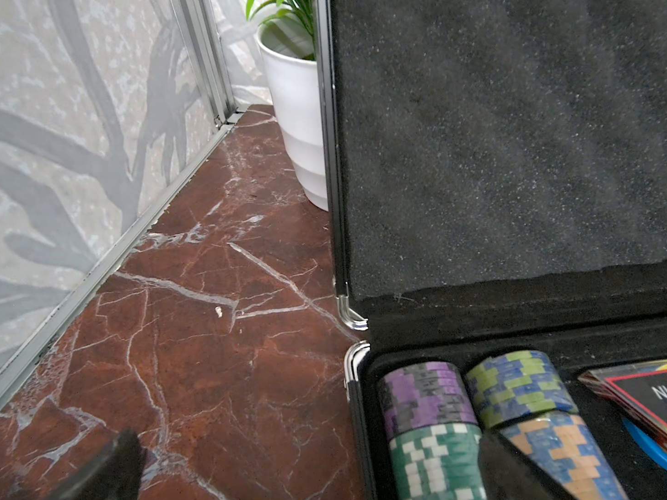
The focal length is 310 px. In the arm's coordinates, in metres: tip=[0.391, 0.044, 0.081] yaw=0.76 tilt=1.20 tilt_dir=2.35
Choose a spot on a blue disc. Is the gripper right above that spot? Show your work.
Blue disc: pixel (646, 443)
Spot straight below the gripper: (333, 490)
Gap right in the image ≈ 0.145 m
Gap up in the image ≈ 0.014 m
Image right, in the arm's axes = (cos(yaw), sin(yaw)) = (cos(0.76), sin(0.76)) = (0.725, 0.689)
Image up, in the arm's axes = (-sin(yaw), cos(yaw)) = (-0.689, 0.725)
Move = gap right × image right + gap up × image up = 0.145 × (0.725, 0.689) + 0.014 × (-0.689, 0.725) = (0.095, 0.110) m
Goal = tip + move = (0.391, 0.044) + (0.095, 0.110) = (0.486, 0.154) m
Length of the move = √(0.095² + 0.110²) = 0.145 m
Lined up (within 0.02 m)? 0.145 ≥ 0.02, so no
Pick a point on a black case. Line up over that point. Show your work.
Black case: pixel (661, 305)
Spot straight below the gripper: (333, 490)
Gap right in the image ≈ 0.169 m
Gap up in the image ≈ 0.067 m
Image right, in the arm's axes = (cos(yaw), sin(yaw)) = (cos(0.76), sin(0.76)) = (0.725, 0.689)
Image up, in the arm's axes = (-sin(yaw), cos(yaw)) = (-0.689, 0.725)
Move = gap right × image right + gap up × image up = 0.169 × (0.725, 0.689) + 0.067 × (-0.689, 0.725) = (0.076, 0.165) m
Goal = tip + move = (0.391, 0.044) + (0.076, 0.165) = (0.467, 0.209) m
Length of the move = √(0.076² + 0.165²) = 0.182 m
Lined up to begin with (within 0.02 m)? 0.182 ≥ 0.02, so no
